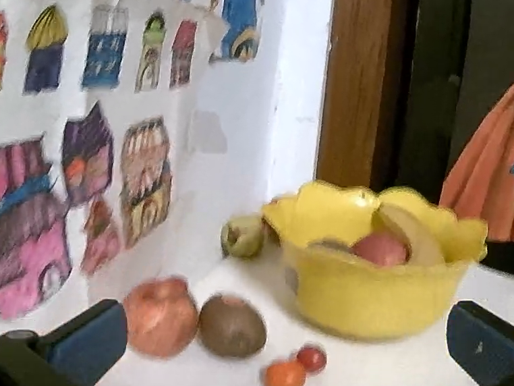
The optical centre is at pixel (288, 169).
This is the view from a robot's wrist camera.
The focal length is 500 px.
Question: What is the position of the kiwi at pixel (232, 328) expressed in the camera frame? Axes: x right, y up, z forward. Answer in mm.
Answer: (-43, -119, 392)

